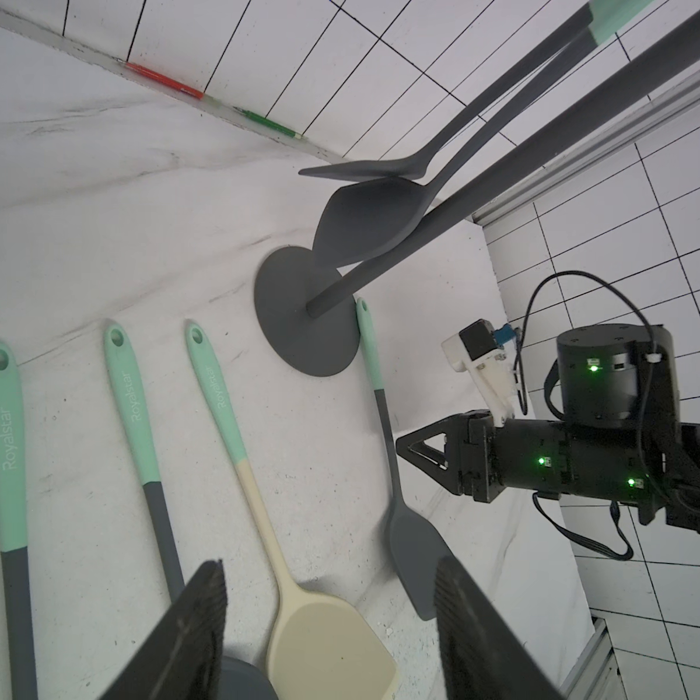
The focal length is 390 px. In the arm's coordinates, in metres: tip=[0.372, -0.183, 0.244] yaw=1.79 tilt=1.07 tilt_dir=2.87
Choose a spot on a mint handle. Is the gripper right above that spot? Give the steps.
Mint handle: pixel (0, 385)
Spot straight below the gripper: (100, 551)
Error right in the picture ≈ -0.073 m
Error up in the picture ≈ 0.086 m
Picture right, in the arm's axes = (cos(yaw), sin(yaw)) = (cos(1.79), sin(1.79)) = (-0.217, 0.976)
Picture up, in the arm's axes = (-sin(yaw), cos(yaw)) = (-0.976, -0.217)
Move = error right × picture right + error up × picture up = -0.073 × (-0.217, 0.976) + 0.086 × (-0.976, -0.217) = (-0.068, -0.090) m
Goal = tip + move = (0.372, -0.183) + (-0.068, -0.090) = (0.304, -0.273) m
Length of the move = √((-0.068)² + (-0.090)²) = 0.113 m
Lined up (within 0.02 m)? 0.113 ≥ 0.02, so no
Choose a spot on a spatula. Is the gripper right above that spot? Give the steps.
Spatula: pixel (331, 660)
Spot straight below the gripper: (100, 551)
Error right in the picture ≈ 0.171 m
Error up in the picture ≈ -0.075 m
Picture right, in the arm's axes = (cos(yaw), sin(yaw)) = (cos(1.79), sin(1.79)) = (-0.217, 0.976)
Picture up, in the arm's axes = (-sin(yaw), cos(yaw)) = (-0.976, -0.217)
Move = error right × picture right + error up × picture up = 0.171 × (-0.217, 0.976) + (-0.075) × (-0.976, -0.217) = (0.036, 0.183) m
Goal = tip + move = (0.372, -0.183) + (0.036, 0.183) = (0.408, 0.000) m
Length of the move = √(0.036² + 0.183²) = 0.187 m
Lined up (within 0.02 m)? 0.187 ≥ 0.02, so no
